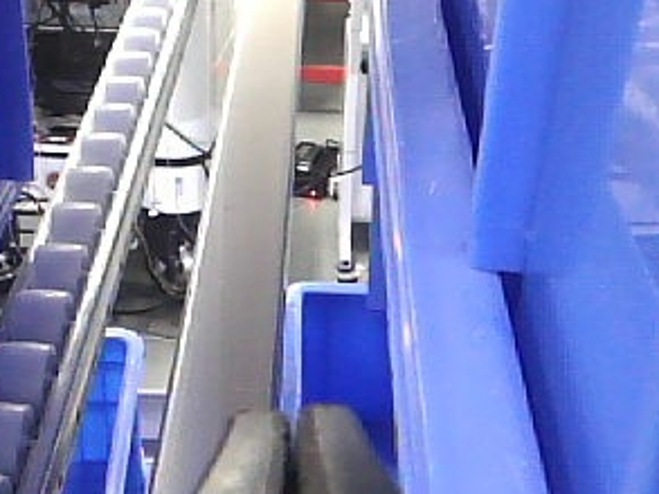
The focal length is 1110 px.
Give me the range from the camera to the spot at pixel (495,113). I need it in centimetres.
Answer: ~19.5 cm
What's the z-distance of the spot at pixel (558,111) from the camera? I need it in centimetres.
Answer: ~19.0 cm
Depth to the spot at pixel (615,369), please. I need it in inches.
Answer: ~7.0 in
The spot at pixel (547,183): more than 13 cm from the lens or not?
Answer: Yes
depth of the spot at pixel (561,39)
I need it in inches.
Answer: ~7.3 in
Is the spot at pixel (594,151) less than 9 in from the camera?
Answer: Yes
